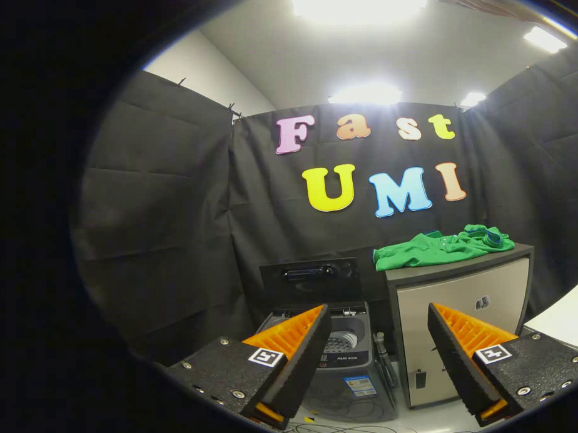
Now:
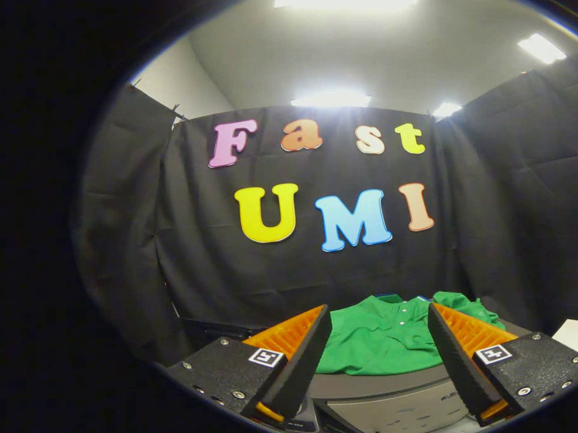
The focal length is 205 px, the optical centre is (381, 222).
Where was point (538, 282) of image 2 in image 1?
[553, 242]
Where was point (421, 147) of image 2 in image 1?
[452, 133]
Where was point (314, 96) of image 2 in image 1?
[350, 93]
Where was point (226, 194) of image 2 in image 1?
[295, 174]
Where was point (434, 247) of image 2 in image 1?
[467, 214]
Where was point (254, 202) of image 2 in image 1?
[319, 180]
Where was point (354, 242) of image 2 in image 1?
[401, 209]
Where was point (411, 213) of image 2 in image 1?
[446, 186]
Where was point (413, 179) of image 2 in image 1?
[446, 159]
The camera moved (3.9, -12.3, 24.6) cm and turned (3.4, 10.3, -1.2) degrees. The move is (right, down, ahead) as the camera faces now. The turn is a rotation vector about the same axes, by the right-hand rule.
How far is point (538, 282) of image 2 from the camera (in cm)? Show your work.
Match in image 1: (553, 242)
Lens distortion: too large to triangulate
Depth by eye ≈ 67.6 cm
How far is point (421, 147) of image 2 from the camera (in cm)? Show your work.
Match in image 1: (452, 133)
Lens distortion: too large to triangulate
Depth by eye ≈ 122.2 cm
